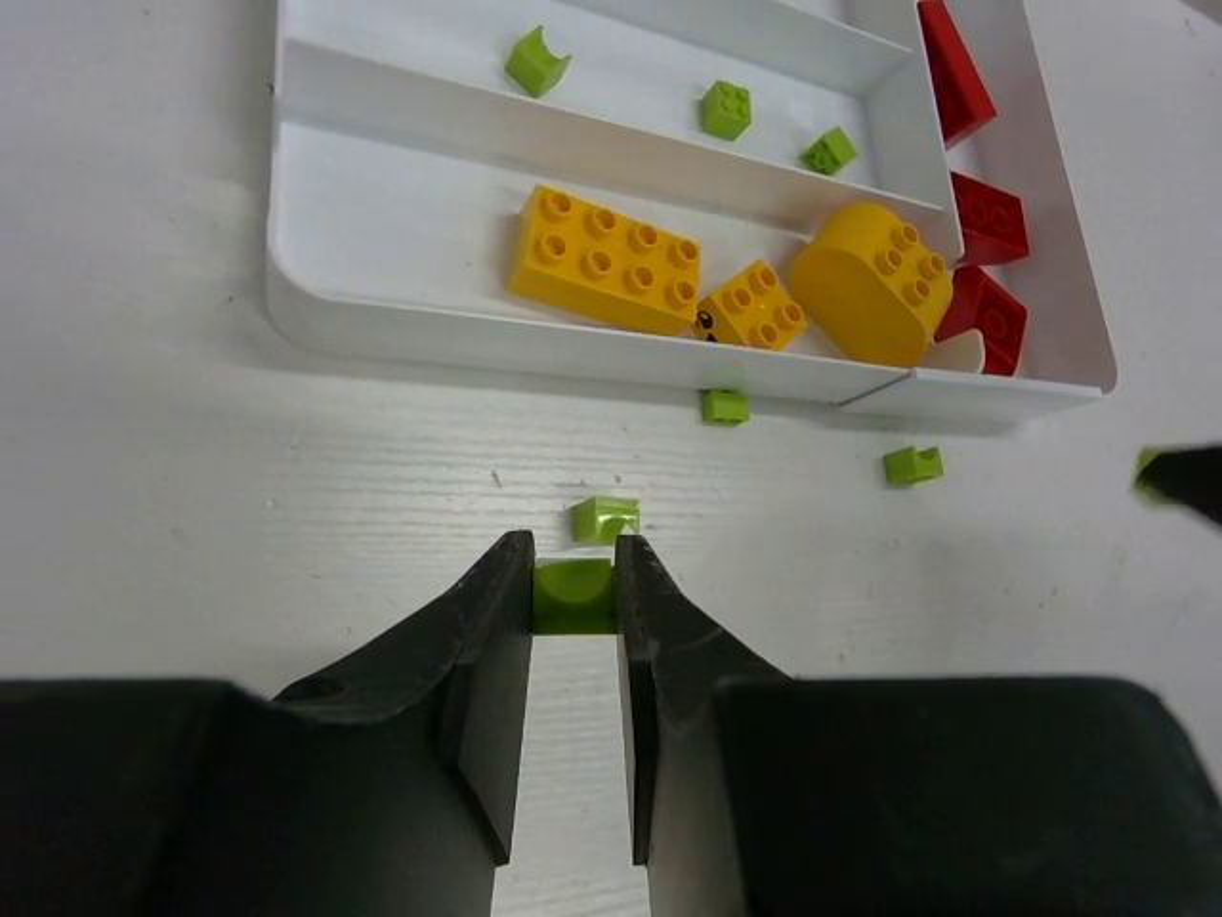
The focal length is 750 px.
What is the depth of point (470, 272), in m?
0.248
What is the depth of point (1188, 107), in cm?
54.1
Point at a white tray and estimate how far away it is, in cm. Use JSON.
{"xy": [409, 151], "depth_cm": 24.8}
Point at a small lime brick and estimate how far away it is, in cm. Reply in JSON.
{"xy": [728, 104], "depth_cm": 29.8}
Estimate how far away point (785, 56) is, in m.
0.329
